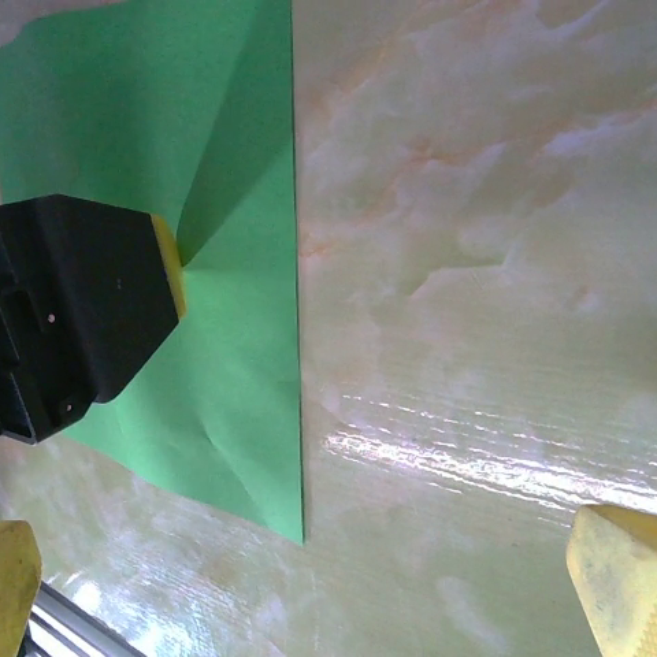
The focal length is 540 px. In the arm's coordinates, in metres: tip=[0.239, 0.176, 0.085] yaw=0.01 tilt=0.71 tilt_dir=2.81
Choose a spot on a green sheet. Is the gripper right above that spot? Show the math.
Green sheet: at (143, 106)
Going straight down, the gripper lands at: (463, 412)
Error right in the picture ≈ -0.124 m
Error up in the picture ≈ 0.097 m
Picture right, in the arm's axes = (cos(yaw), sin(yaw)) = (cos(0.01), sin(0.01)) = (1.000, 0.010)
Picture up, in the arm's axes = (-sin(yaw), cos(yaw)) = (-0.010, 1.000)
Move = error right · picture right + error up · picture up = -0.124 · (1.000, 0.010) + 0.097 · (-0.010, 1.000) = (-0.125, 0.096) m
New position = tip + move = (0.239, 0.176) + (-0.125, 0.096) = (0.114, 0.272) m
Distance to move = √((-0.125)² + 0.096²) = 0.158 m
Lined up (within 0.02 m)? 0.158 ≥ 0.02, so no
